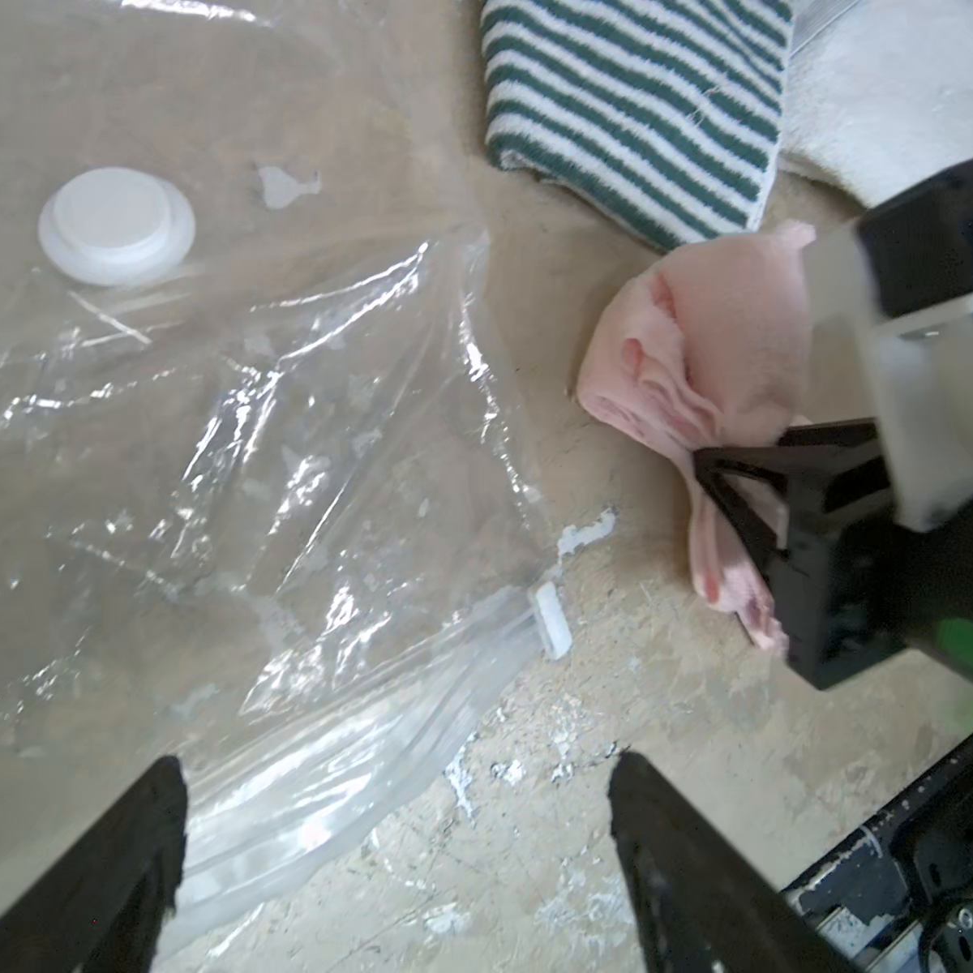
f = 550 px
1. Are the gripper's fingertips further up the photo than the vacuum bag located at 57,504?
no
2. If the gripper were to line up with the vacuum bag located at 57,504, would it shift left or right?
left
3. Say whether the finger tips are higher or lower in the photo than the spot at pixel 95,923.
higher
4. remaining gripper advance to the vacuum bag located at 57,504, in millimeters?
117 mm
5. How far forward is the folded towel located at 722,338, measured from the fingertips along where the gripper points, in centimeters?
17.7 cm
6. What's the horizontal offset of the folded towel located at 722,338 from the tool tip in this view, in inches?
right 5.5 in
